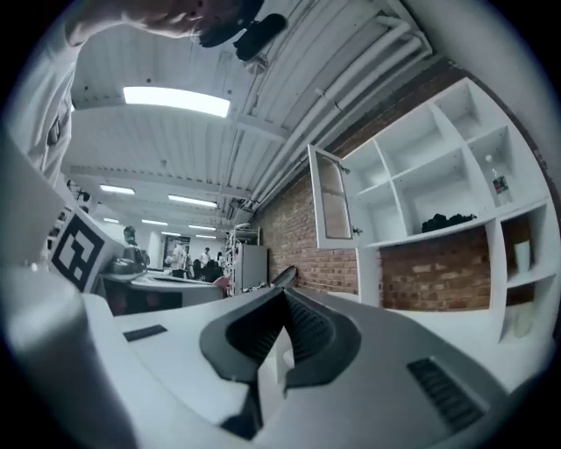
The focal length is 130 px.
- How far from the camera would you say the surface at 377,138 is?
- 0.646m
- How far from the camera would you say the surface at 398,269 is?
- 0.702m
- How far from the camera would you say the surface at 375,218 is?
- 0.839m
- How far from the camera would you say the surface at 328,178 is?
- 0.754m
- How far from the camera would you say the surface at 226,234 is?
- 4.383m
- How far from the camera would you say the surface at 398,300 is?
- 0.650m
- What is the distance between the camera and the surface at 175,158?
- 1.938m
